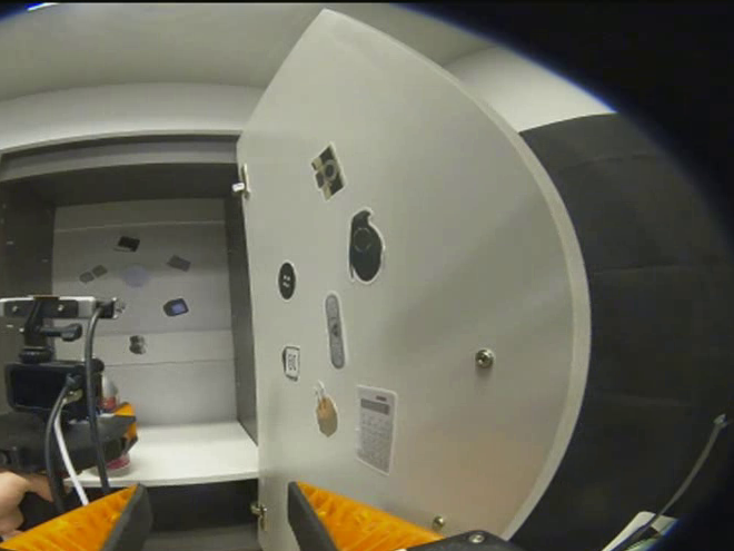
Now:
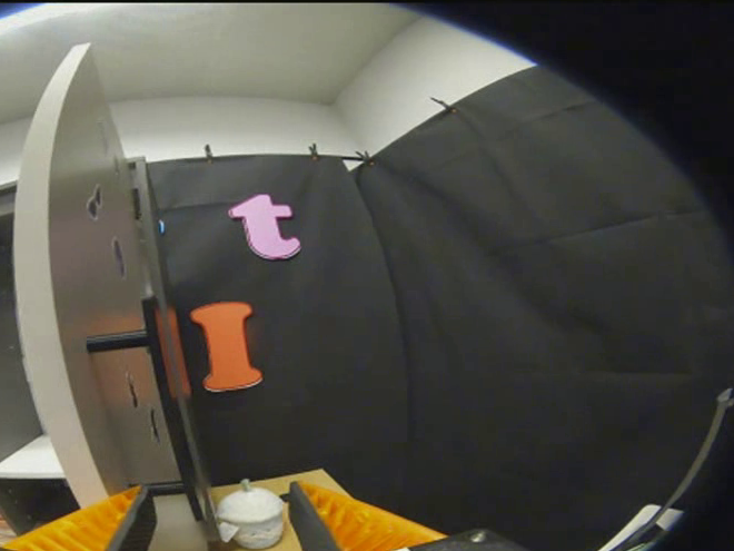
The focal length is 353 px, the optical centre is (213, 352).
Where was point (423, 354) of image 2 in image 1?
hidden
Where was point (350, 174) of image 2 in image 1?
hidden
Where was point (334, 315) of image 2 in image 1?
hidden
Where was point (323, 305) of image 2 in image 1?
hidden
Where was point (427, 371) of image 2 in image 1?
hidden
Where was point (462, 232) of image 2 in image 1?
hidden
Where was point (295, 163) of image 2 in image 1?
hidden
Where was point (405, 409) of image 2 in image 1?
hidden
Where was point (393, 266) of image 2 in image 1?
hidden
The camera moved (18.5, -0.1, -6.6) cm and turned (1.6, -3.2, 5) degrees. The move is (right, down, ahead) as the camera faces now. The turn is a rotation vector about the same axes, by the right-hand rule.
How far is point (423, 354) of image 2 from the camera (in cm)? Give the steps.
Same point in image 1: hidden, so can't triangulate
Estimated depth ≈ 110.5 cm
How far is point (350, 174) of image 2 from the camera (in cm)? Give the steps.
Same point in image 1: hidden, so can't triangulate
Estimated depth ≈ 123.0 cm
